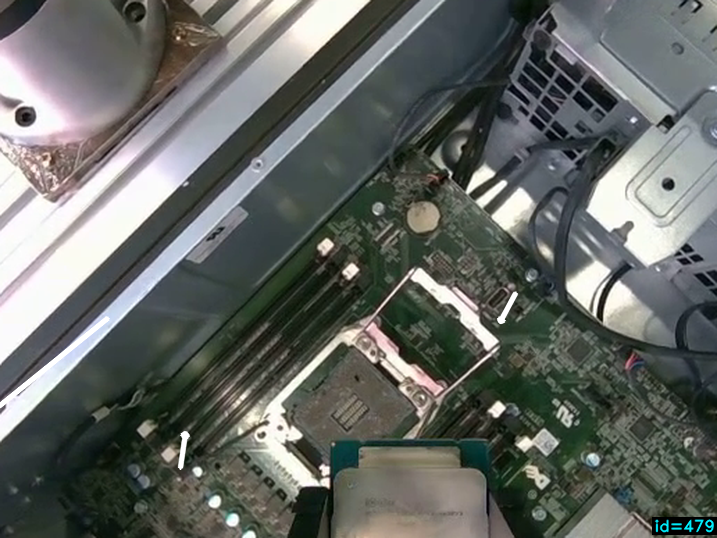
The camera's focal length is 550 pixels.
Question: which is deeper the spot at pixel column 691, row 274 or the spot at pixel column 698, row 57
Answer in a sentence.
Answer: Of the spot at pixel column 691, row 274 and the spot at pixel column 698, row 57, the more distant from the viewpoint is the spot at pixel column 691, row 274.

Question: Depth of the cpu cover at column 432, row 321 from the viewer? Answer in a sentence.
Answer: The cpu cover at column 432, row 321 appears at a camera distance of 32.9 cm.

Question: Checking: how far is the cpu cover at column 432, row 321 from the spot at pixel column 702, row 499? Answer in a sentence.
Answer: The cpu cover at column 432, row 321 and the spot at pixel column 702, row 499 are 18.9 cm apart.

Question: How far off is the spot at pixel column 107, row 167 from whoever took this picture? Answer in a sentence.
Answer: The depth of the spot at pixel column 107, row 167 is 37.8 cm.

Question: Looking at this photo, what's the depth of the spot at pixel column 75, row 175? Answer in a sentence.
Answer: The spot at pixel column 75, row 175 appears at a camera distance of 36.8 cm.

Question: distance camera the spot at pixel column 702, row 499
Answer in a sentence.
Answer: The camera depth at the spot at pixel column 702, row 499 is 30.7 cm.

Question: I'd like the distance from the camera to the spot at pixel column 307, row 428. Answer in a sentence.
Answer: In camera coordinates, the spot at pixel column 307, row 428 has a depth of 32.2 cm.

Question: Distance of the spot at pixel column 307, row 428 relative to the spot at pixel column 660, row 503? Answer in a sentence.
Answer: The estimated distance from the spot at pixel column 307, row 428 to the spot at pixel column 660, row 503 is 21.2 cm.

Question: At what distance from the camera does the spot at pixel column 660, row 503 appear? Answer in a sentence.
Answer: Along the camera's viewing axis, the spot at pixel column 660, row 503 is 30.8 cm out.

